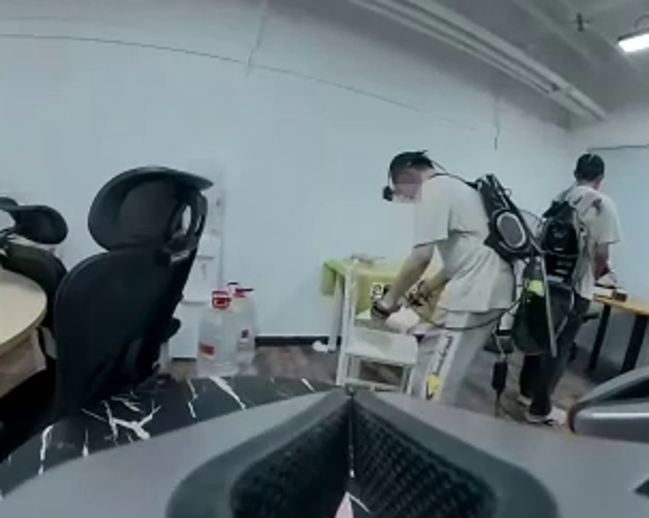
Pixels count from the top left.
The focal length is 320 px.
Q1. What's the camera depth reading for the spot at (384, 24)?
[A] 2.3 meters
[B] 1.1 meters
[C] 1.6 meters
[D] 3.4 meters
A1. [A] 2.3 meters

Q2. Guess how far the spot at (183, 309) is from the lens.
[A] 1.0 meters
[B] 2.0 meters
A2. [B] 2.0 meters

Q3. Along the viewing direction, how far away is the spot at (195, 129)?
[A] 1.3 meters
[B] 0.9 meters
[C] 3.2 meters
[D] 2.1 meters
A3. [D] 2.1 meters

